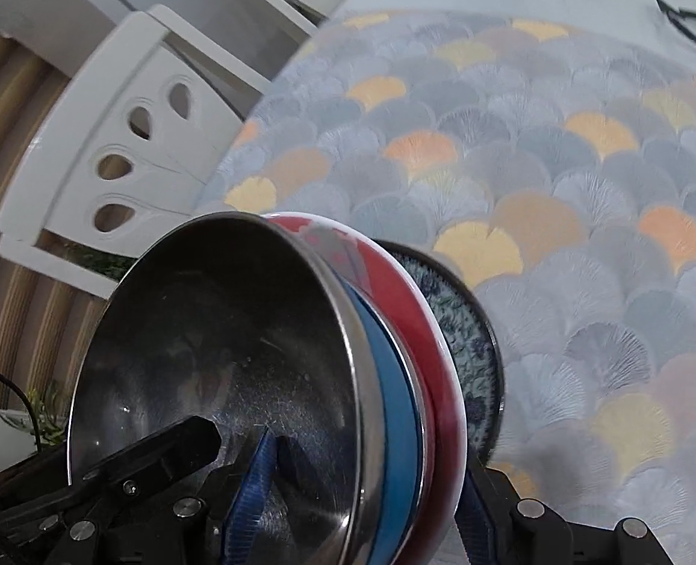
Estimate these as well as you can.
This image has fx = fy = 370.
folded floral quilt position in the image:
Not in frame.
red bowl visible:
Yes.
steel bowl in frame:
Yes.
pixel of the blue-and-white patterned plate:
(x=467, y=336)
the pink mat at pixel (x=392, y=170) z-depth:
Not in frame.
